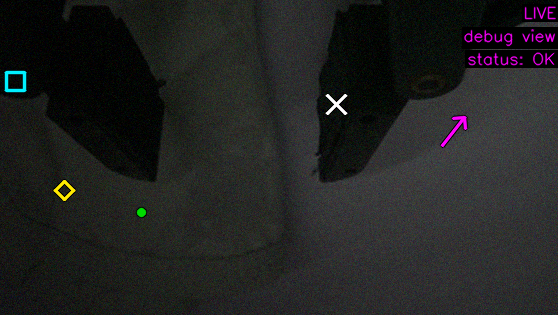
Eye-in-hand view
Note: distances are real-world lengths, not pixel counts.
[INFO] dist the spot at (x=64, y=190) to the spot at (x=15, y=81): 6.1 centimeters
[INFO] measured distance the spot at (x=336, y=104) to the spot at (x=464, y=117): 3.8 centimeters
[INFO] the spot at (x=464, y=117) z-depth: 9.8 centimeters
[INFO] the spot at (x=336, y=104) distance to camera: 8.0 centimeters
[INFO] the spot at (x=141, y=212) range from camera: 11.0 centimeters
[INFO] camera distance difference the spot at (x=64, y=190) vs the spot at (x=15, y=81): 5.3 centimeters
